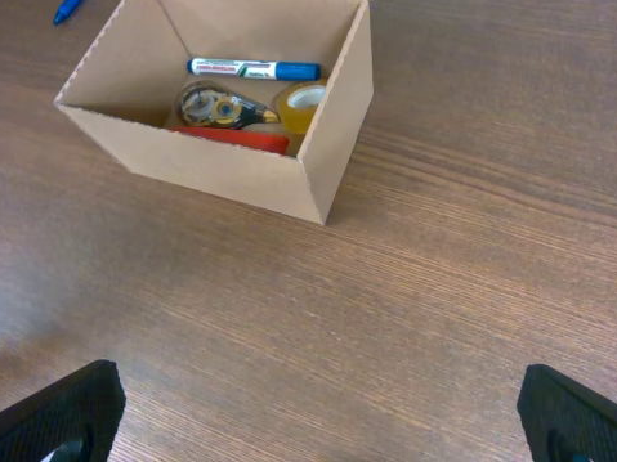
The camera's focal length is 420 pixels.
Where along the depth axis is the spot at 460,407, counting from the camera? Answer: 27 cm
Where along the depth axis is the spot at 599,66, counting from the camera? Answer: 35 cm
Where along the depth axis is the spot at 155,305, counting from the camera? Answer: 34 cm
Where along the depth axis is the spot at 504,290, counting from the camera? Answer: 30 cm
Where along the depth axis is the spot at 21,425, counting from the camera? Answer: 7 cm
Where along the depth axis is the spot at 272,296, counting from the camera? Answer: 32 cm
